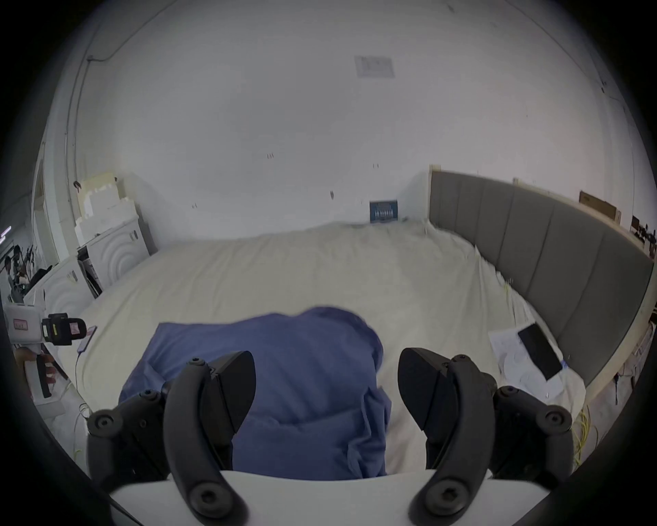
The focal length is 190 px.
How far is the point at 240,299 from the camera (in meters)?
0.56

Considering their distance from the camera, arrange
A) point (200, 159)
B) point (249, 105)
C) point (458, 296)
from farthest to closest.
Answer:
point (200, 159) > point (249, 105) > point (458, 296)

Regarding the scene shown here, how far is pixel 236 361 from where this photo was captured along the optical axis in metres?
0.06

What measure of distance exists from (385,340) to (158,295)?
856 mm

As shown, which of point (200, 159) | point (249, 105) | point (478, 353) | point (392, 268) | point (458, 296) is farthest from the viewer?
point (200, 159)

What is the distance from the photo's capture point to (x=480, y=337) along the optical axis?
328 millimetres

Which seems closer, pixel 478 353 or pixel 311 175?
pixel 478 353

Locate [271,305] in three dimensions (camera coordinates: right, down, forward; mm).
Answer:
(-162, 120, 527)

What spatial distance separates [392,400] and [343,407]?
0.11m

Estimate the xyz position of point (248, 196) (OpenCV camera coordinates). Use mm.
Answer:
(-515, -427, 1129)

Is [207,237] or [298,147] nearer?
[298,147]

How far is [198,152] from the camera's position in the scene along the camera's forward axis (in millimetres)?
969

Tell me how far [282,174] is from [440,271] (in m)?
0.98

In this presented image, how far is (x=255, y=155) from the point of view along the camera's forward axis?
3.303ft

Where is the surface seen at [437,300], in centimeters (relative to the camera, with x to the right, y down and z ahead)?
(28.3, 9.6, 45.4)

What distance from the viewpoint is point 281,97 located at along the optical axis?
834 mm

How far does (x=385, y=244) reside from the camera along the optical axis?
0.78 metres

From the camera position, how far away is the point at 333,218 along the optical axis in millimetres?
1192

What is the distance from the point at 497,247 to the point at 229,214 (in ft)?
4.71

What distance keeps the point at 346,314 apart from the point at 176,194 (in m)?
1.49

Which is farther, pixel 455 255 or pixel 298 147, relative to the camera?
pixel 298 147

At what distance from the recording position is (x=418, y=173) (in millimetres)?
1032

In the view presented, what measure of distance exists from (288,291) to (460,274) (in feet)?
1.77
